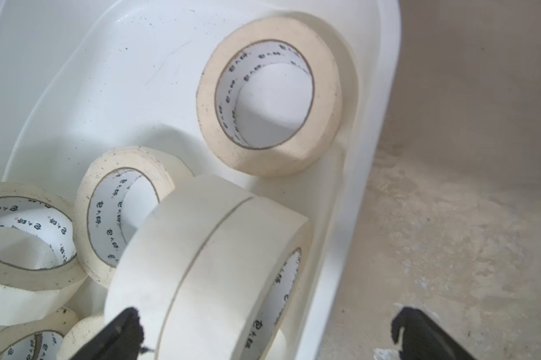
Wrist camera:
1. Does the hand's line of travel pass the box at (380,43) at a distance of 2 inches or less? (yes/no)
no
2. Estimate the distance from the camera to the box at (380,43).
Approximately 5.8 inches.
